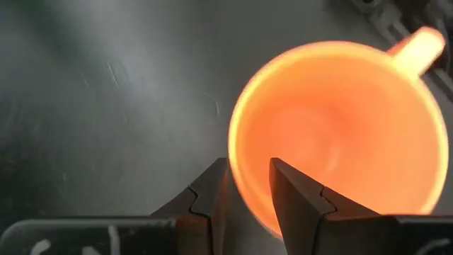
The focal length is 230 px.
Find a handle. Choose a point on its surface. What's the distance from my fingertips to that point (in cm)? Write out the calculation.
Where the fingertips would meet: pixel (249, 170), depth ≈ 11.0 cm
Handle: pixel (415, 52), depth ≈ 10.7 cm
Ahead = object depth - fingertip depth = 10.7 - 11.0 = -0.3 cm
Right of the fingertips ≈ 7.8 cm
Down from the fingertips ≈ -5.5 cm
Distance = √(ahead² + right² + down²) = √((-0.3)² + 7.8² + (-5.5)²) = 9.5 cm
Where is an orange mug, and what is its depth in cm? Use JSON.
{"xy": [337, 113], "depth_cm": 15.7}
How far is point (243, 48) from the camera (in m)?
0.195
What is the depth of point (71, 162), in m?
0.198
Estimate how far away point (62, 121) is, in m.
0.203
